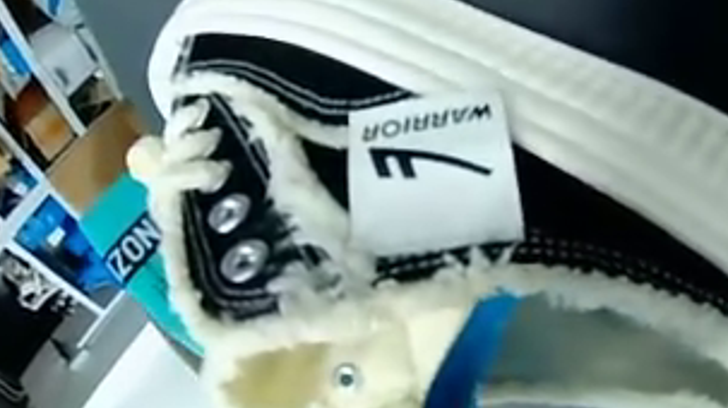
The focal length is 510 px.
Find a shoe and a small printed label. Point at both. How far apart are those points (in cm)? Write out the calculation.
Shoe: pixel (649, 234), depth ≈ 10.0 cm
Small printed label: pixel (431, 157), depth ≈ 10.9 cm
Difference across the image ≈ 4.9 cm
Depth difference = 10.9 - 10.0 = 0.9 cm
Total distance = √(difference across the image² + depth difference²) = √(4.9² + 0.9²) = 5.0 cm
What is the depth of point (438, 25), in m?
0.12
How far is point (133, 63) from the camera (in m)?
0.38
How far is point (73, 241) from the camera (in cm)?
261.6
